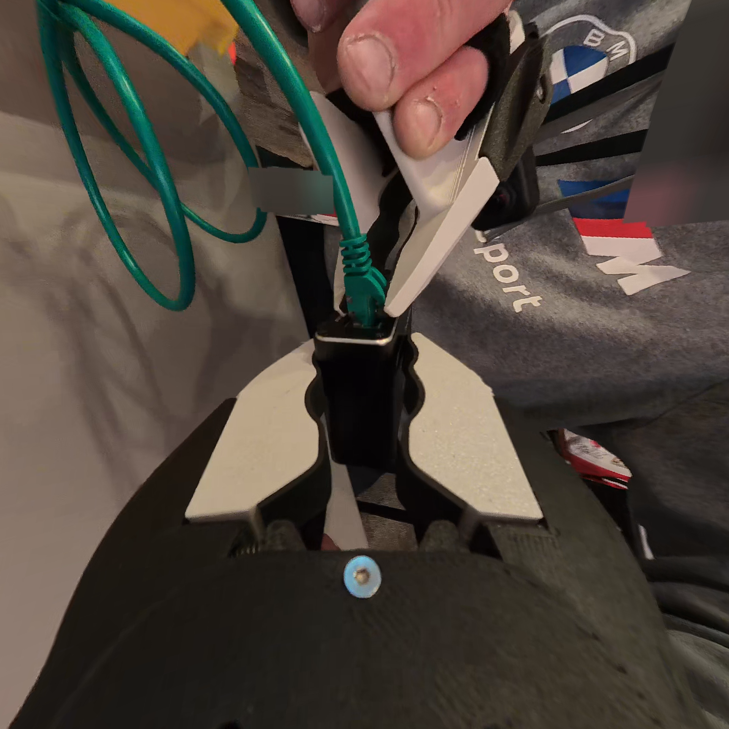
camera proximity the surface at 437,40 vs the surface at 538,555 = the surface at 538,555
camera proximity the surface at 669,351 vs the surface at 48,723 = the surface at 48,723
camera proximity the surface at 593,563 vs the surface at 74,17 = the surface at 593,563
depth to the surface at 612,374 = 10.7 in
